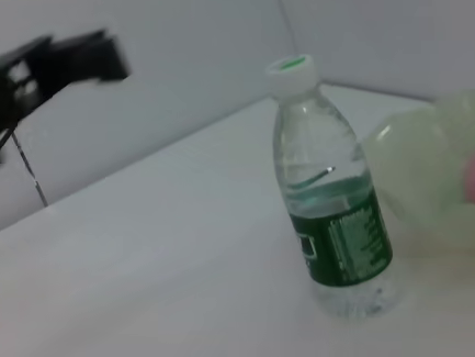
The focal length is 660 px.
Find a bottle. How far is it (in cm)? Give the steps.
Pixel: (321, 170)
Opposite edges: (284, 60), (369, 315)
Apparent size = sqrt((369 - 284)**2 + (315 - 60)**2) = 269 px
Real size ~ 17.9 cm
Depth = focal length * real size / apparent size = 660 * 17.9 / 269 = 43.9 cm
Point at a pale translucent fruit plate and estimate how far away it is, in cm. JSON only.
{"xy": [419, 153], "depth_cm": 58.3}
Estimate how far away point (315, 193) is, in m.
0.42
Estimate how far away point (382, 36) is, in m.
0.79
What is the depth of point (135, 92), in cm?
87.6
